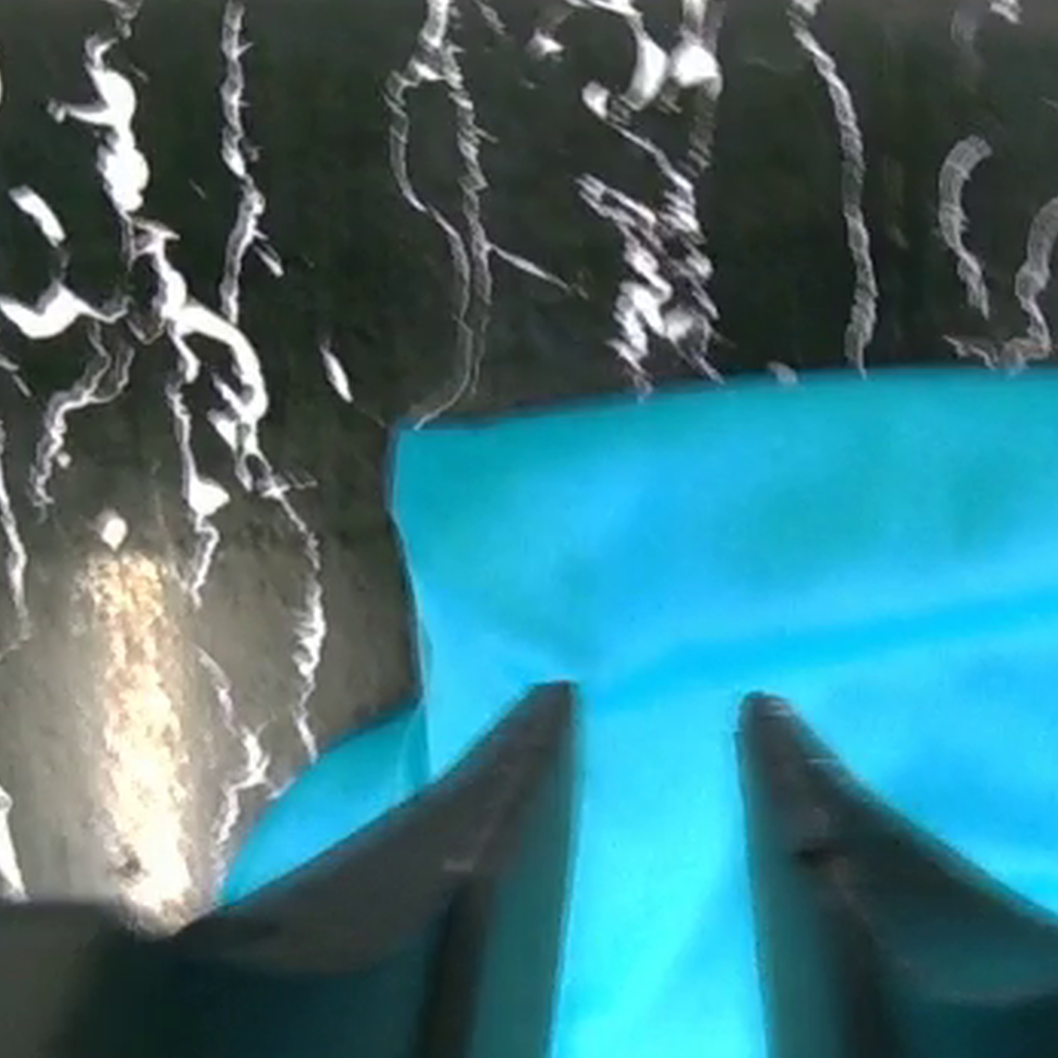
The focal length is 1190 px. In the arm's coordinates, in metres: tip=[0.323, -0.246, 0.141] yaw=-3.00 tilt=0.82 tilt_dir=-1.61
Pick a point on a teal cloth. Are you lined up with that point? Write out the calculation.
Teal cloth: at (1010, 586)
Going straight down, the gripper lands at: (572, 641)
Gap right in the image ≈ 0.096 m
Gap up in the image ≈ 0.010 m
Image right, in the arm's axes = (cos(yaw), sin(yaw)) = (cos(-3.00), sin(-3.00)) = (-0.990, -0.141)
Image up, in the arm's axes = (-sin(yaw), cos(yaw)) = (0.141, -0.990)
Move = gap right × image right + gap up × image up = 0.096 × (-0.990, -0.141) + 0.010 × (0.141, -0.990) = (-0.094, -0.023) m
New position = tip + move = (0.323, -0.246) + (-0.094, -0.023) = (0.229, -0.269) m
Distance to move = √((-0.094)² + (-0.023)²) = 0.097 m
Lined up (within 0.02 m)? 0.097 ≥ 0.02, so no
